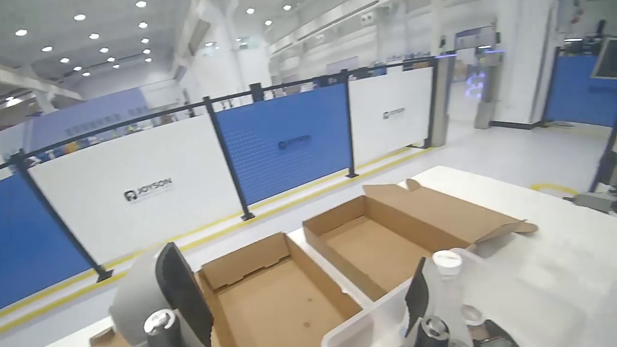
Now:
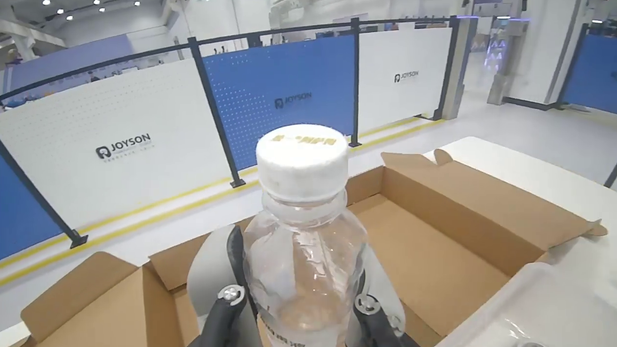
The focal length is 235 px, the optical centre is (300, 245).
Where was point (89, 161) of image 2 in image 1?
[118, 203]
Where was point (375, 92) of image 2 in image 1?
[367, 129]
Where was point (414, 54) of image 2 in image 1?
[399, 94]
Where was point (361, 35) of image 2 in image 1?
[350, 83]
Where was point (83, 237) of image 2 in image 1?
[108, 271]
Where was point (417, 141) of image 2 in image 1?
[409, 168]
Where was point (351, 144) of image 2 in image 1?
[349, 175]
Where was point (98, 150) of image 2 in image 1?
[126, 194]
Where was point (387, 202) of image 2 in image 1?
[369, 221]
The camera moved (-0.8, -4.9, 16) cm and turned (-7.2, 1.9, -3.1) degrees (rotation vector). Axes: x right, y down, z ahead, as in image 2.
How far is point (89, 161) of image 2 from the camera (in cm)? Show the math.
In image 1: (118, 203)
Lens distortion: too large to triangulate
Depth by eye ~ 168.8 cm
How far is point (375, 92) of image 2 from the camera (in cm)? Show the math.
In image 1: (367, 129)
Lens distortion: small
Without the rotation = (367, 129) rotated by (7.2, -1.9, 3.1) degrees = (371, 95)
Parallax in x = 371 - 375 = -4 px, too small to triangulate
Depth by eye ~ 248.1 cm
